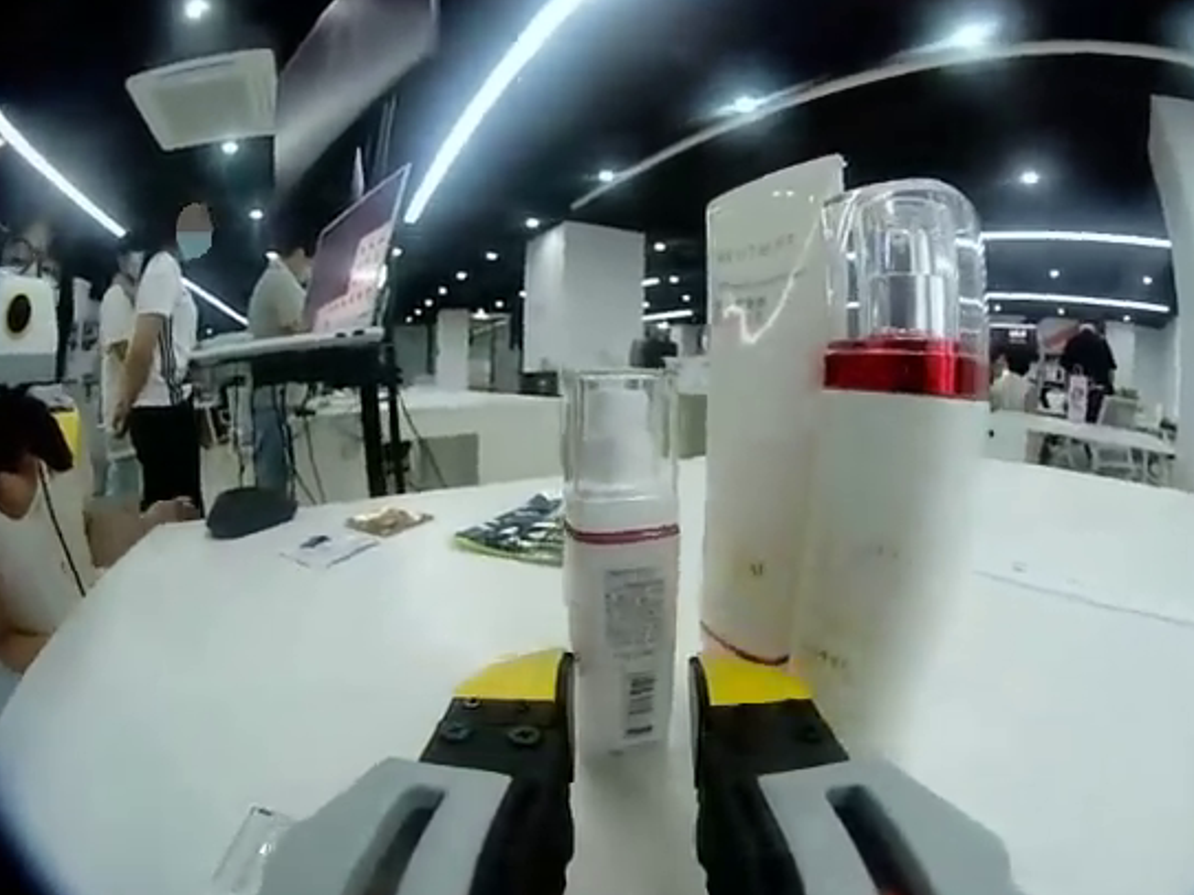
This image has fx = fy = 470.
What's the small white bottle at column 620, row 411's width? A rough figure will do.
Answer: 3 centimetres.
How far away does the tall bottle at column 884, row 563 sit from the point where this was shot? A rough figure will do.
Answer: 9 centimetres.
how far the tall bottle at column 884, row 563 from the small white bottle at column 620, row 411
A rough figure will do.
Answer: 7 centimetres.
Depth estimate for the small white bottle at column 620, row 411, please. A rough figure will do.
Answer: 11 centimetres.
